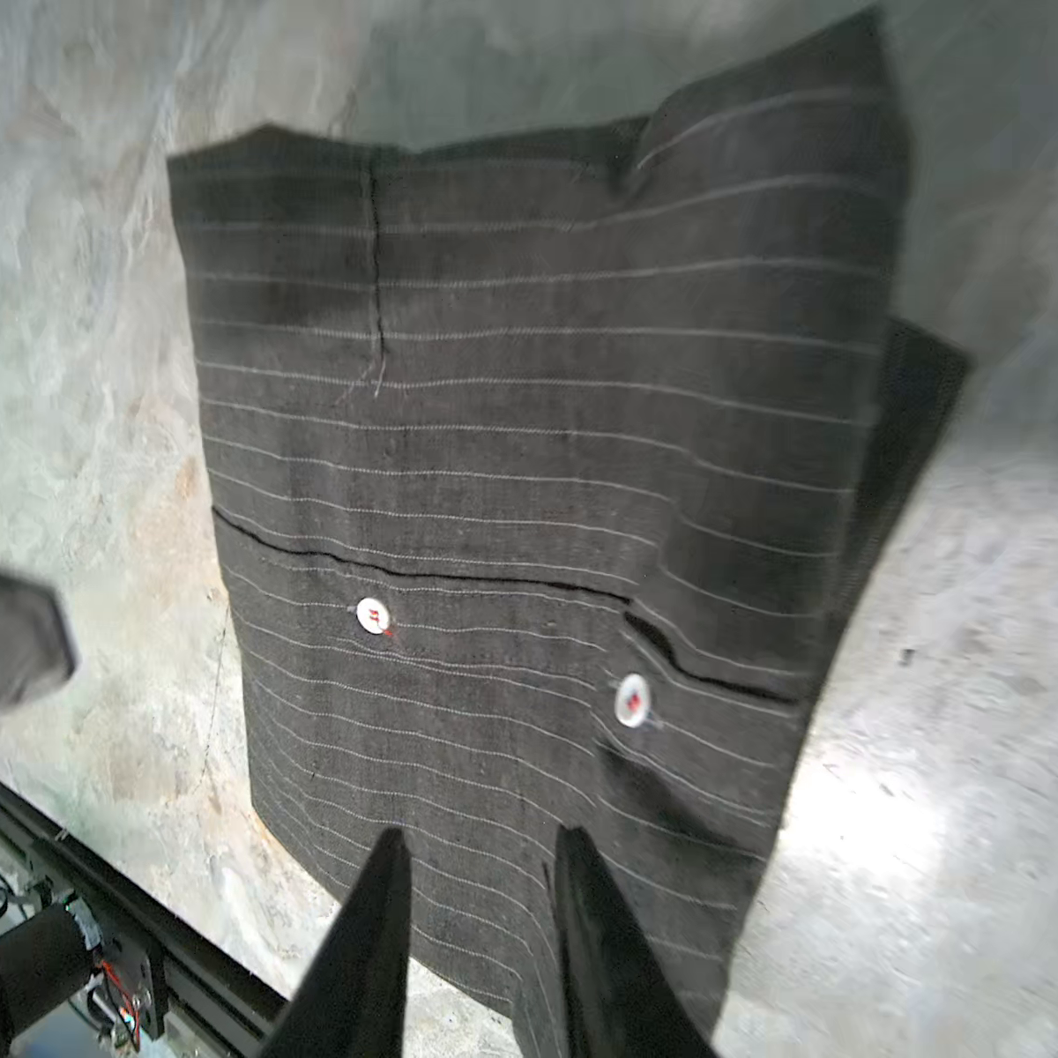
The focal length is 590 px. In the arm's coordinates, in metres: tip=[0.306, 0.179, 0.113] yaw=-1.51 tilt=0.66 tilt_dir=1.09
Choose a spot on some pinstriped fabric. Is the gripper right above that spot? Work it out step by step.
Pinstriped fabric: at (547, 361)
Spot straight below the gripper: (623, 693)
Offset right in the picture ≈ -0.018 m
Offset up in the picture ≈ 0.079 m
Picture right, in the arm's axes = (cos(yaw), sin(yaw)) = (cos(-1.51), sin(-1.51)) = (0.061, -0.998)
Picture up, in the arm's axes = (-sin(yaw), cos(yaw)) = (0.998, 0.061)
Move = offset right × picture right + offset up × picture up = -0.018 × (0.061, -0.998) + 0.079 × (0.998, 0.061) = (0.078, 0.023) m
Target = tip + move = (0.306, 0.179) + (0.078, 0.023) = (0.384, 0.202) m
Length of the move = √(0.078² + 0.023²) = 0.081 m
Lined up (within 0.02 m)? 0.081 ≥ 0.02, so no
